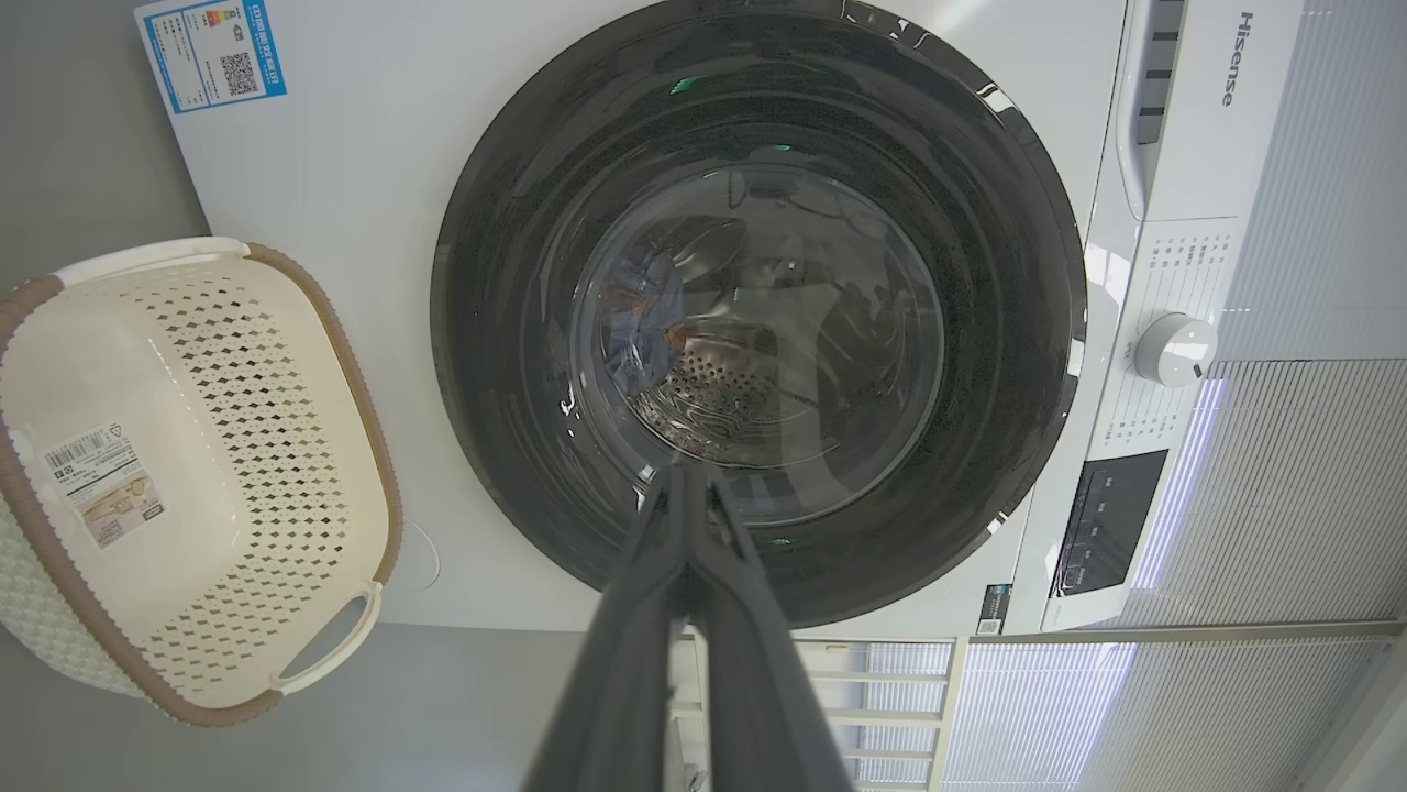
[request] how wide would u say the knob is
Answer in centimeters. Round it. Digits only.
[reply] 5
[request] Estimate the distance from the camera to the knob. Answer in centimeters. Round it. Digits only.
[reply] 35
[request] Now find how far the door is from the knob. Answer in centimeters. Round it. Digits only.
[reply] 46
